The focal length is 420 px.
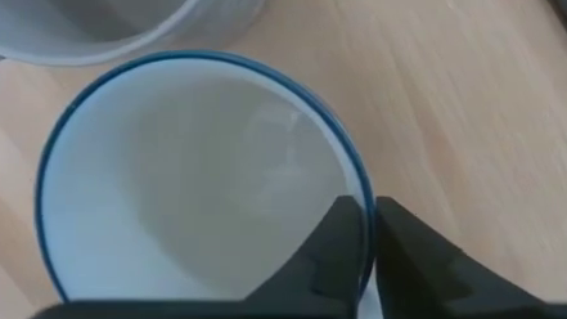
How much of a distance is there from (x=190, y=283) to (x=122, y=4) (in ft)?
0.444

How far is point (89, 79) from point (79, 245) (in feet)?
0.949

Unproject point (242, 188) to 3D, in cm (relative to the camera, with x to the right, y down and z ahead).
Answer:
(-1.3, 1.0, 14.2)

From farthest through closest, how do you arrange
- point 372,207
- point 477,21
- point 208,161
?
1. point 477,21
2. point 208,161
3. point 372,207

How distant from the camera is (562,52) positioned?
30.4 cm

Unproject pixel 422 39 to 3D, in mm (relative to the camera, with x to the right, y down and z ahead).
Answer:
(63, -54, 184)

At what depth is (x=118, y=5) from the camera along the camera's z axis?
199 millimetres

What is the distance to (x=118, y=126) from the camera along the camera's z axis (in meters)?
0.117

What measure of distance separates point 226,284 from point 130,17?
0.439 feet

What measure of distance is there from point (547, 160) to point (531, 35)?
0.553 feet

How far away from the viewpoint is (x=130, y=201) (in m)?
0.127

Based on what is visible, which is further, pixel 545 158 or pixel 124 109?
pixel 545 158

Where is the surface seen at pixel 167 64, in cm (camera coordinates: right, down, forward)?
(-2.8, -2.3, 10.6)

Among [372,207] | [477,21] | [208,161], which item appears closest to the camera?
[372,207]

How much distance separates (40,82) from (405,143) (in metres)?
0.324

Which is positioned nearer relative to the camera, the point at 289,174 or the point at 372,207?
the point at 372,207

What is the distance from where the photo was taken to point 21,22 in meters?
0.139

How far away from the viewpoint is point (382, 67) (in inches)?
7.46

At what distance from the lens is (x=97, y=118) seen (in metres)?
0.110

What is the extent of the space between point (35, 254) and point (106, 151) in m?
0.351

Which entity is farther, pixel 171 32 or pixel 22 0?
pixel 22 0

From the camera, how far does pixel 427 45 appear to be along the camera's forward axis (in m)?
0.184

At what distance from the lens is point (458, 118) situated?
0.188 meters
